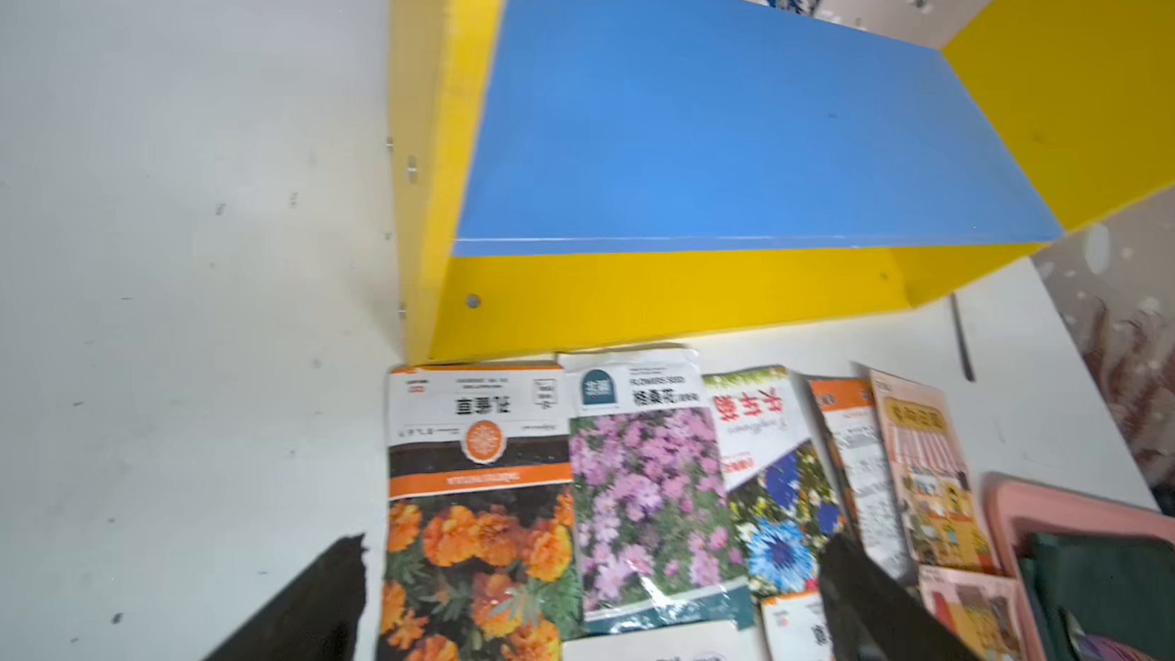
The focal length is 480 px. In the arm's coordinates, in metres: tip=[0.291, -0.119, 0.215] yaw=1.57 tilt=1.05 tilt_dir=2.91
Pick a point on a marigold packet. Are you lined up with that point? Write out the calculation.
Marigold packet: at (481, 609)
Spot straight below the gripper: (454, 576)
Error right in the picture: about 0.016 m
Error up in the picture: about -0.014 m
Picture right, in the arm's axes = (cos(yaw), sin(yaw)) = (cos(1.57), sin(1.57)) = (0.001, 1.000)
Picture up, in the arm's axes = (-sin(yaw), cos(yaw)) = (-1.000, 0.001)
Move = error right * picture right + error up * picture up = 0.016 * (0.001, 1.000) + (-0.014) * (-1.000, 0.001) = (0.014, 0.016) m
New position = tip + move = (0.291, -0.119) + (0.014, 0.016) = (0.305, -0.103) m
Distance to move = sqrt(0.014^2 + 0.016^2) = 0.021 m
Lined up (within 0.02 m)? 0.021 >= 0.02, so no
